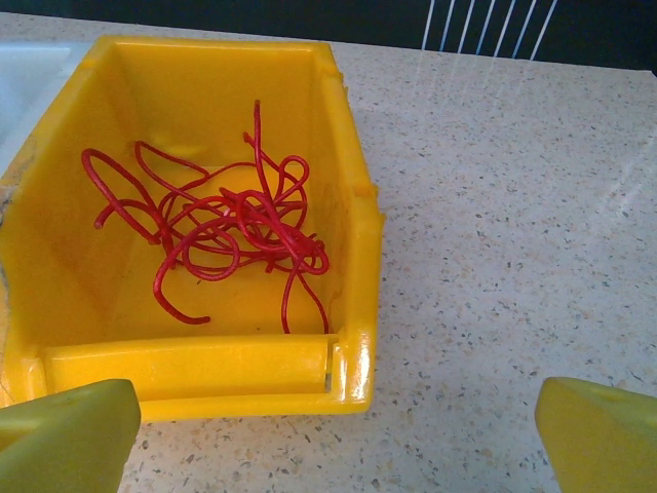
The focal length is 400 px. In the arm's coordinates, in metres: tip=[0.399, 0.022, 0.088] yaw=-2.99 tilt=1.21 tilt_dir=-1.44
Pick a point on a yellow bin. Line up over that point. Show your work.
Yellow bin: pixel (83, 320)
Where the gripper would land: (322, 483)
Offset right in the picture ~ -0.099 m
Offset up in the picture ~ 0.052 m
Picture right, in the arm's axes = (cos(yaw), sin(yaw)) = (cos(-2.99), sin(-2.99)) = (-0.989, -0.151)
Picture up, in the arm's axes = (-sin(yaw), cos(yaw)) = (0.151, -0.989)
Move = offset right * picture right + offset up * picture up = -0.099 * (-0.989, -0.151) + 0.052 * (0.151, -0.989) = (0.106, -0.036) m
New position = tip + move = (0.399, 0.022) + (0.106, -0.036) = (0.505, -0.014) m
Length of the move = sqrt(0.106**2 + (-0.036)**2) = 0.112 m
Lined up to begin with (within 0.02 m)? 0.112 >= 0.02, so no
